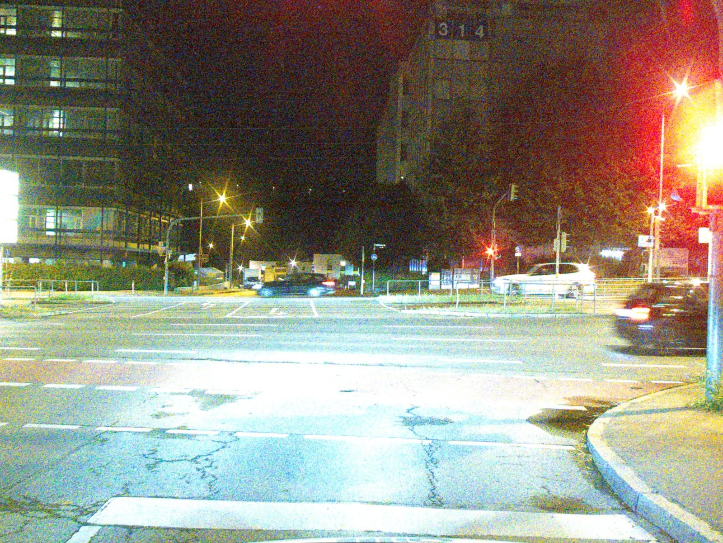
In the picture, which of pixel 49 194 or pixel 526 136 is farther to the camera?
pixel 49 194

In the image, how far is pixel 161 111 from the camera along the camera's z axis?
71.8 m

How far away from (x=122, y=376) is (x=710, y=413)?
7627 millimetres

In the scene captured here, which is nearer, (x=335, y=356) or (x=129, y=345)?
(x=335, y=356)

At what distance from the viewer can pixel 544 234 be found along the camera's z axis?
188 ft

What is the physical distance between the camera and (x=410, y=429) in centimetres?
738

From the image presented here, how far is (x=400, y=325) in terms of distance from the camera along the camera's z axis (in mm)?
20285

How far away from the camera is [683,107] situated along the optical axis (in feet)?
164

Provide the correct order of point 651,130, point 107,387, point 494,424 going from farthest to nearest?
1. point 651,130
2. point 107,387
3. point 494,424

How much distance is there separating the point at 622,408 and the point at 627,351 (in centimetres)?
678

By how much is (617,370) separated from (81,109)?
181 ft

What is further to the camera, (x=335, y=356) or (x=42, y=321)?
(x=42, y=321)

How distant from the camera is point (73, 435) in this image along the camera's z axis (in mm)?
6742

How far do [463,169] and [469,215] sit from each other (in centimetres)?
343

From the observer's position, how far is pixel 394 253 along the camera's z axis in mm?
59027

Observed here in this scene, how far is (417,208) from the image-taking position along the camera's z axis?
195 ft

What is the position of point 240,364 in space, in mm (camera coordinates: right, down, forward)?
(-1976, 1448, 11915)

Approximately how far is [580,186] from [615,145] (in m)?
3.53

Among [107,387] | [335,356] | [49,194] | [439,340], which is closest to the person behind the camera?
[107,387]

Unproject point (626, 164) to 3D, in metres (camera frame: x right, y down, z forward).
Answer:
(18.04, -6.92, 49.84)

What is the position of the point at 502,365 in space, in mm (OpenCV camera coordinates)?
(2456, 1565, 12755)

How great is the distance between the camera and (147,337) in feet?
53.5

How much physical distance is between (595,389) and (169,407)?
19.3 ft
